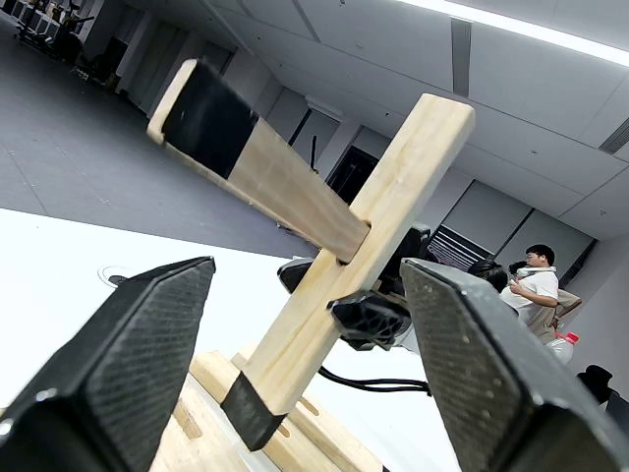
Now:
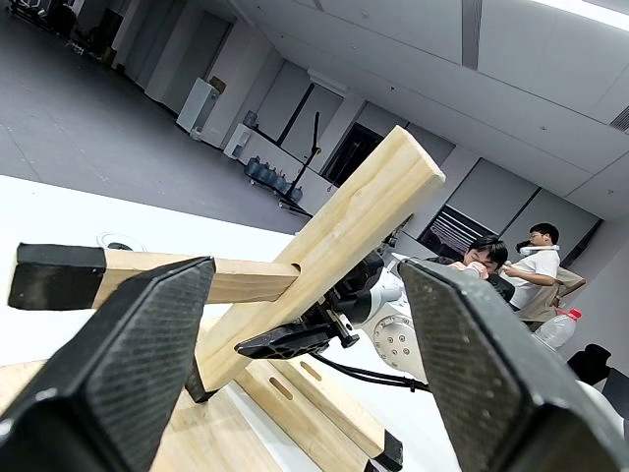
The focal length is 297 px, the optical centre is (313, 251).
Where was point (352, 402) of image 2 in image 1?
[349, 438]
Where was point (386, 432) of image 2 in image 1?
[384, 468]
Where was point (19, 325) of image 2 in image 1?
[20, 365]
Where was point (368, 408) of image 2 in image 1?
[365, 442]
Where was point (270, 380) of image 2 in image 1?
hidden
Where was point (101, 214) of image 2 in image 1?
[102, 246]
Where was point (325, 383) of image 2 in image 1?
[323, 418]
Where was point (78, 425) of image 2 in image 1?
on the gripper
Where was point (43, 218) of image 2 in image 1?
[46, 252]
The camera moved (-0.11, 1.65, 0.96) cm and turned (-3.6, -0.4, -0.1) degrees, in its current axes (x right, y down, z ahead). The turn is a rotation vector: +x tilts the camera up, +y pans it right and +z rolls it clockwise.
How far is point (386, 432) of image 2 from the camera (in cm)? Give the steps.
In image 1: (384, 468)
Lens distortion: small
With the camera's turn undone = (384, 468) rotated by (3.6, 0.4, 0.1) degrees = (383, 441)
Parallax in y = 441 - 432 = 9 px, too small to triangulate
Estimated depth ~ 33.3 cm
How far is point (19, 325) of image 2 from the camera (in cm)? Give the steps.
In image 1: (20, 365)
Lens distortion: small
With the camera's turn undone = (20, 365) rotated by (3.6, 0.4, 0.1) degrees = (30, 343)
Parallax in y = 343 - 325 = 18 px
Pixels from centre = 343 - 251 = 92 px
Depth = (focal length * move down - pixels from centre * move ahead) / parallax = (297 * 1.65 - 92 * 0.96) / 18 = (490.05 - 88.32) / 18 = 401.73 / 18 = 22.3 cm
